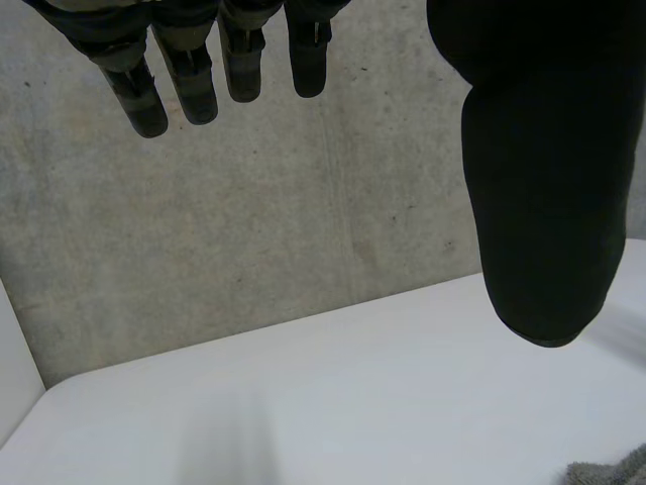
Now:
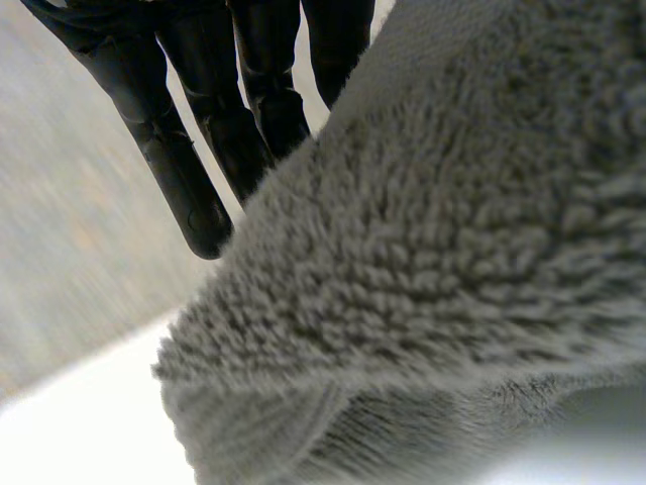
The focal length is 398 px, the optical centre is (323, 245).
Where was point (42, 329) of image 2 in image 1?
[128, 326]
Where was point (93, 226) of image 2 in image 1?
[182, 262]
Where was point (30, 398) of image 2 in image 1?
[109, 374]
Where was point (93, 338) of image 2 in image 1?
[160, 341]
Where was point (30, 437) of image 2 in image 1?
[110, 409]
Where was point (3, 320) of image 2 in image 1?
[106, 313]
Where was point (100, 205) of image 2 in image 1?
[191, 248]
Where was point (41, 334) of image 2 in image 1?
[127, 329]
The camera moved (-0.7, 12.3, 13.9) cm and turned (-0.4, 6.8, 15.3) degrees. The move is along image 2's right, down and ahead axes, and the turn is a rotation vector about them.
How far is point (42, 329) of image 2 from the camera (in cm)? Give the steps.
Same point in image 1: (128, 326)
Lens distortion: small
Corrected for the turn = (128, 326) rotated by (0.4, -6.8, -15.3) degrees = (97, 386)
Disparity in y = 386 - 329 = 57 px
Pixels from centre = 386 - 245 = 141 px
Depth = (focal length * move down - pixels from centre * move ahead) / disparity = (398 * 12.3 - 141 * 13.9) / 57 = (4895.4 - 1959.9) / 57 = 2935.5 / 57 = 51.5 cm
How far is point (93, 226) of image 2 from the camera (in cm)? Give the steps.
Same point in image 1: (182, 262)
Lens distortion: small
Corrected for the turn = (182, 262) rotated by (0.4, -6.8, -15.3) degrees = (137, 305)
Disparity in y = 305 - 226 = 79 px
Pixels from centre = 305 - 245 = 60 px
Depth = (focal length * move down - pixels from centre * move ahead) / disparity = (398 * 12.3 - 60 * 13.9) / 79 = (4895.4 - 834) / 79 = 4061.4 / 79 = 51.4 cm
